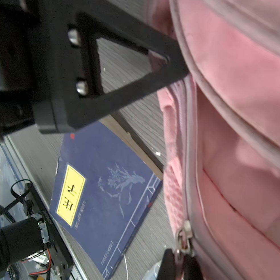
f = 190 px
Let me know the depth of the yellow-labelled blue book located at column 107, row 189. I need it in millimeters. 233 millimeters, roughly.
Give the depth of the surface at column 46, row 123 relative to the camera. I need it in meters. Estimated at 0.106 meters.
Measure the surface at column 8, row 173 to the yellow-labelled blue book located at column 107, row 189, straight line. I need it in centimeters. The distance is about 44.1 centimeters.
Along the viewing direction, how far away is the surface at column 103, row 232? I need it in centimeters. Approximately 25.2 centimeters.
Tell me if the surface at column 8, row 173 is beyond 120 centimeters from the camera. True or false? false
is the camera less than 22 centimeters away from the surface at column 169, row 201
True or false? true
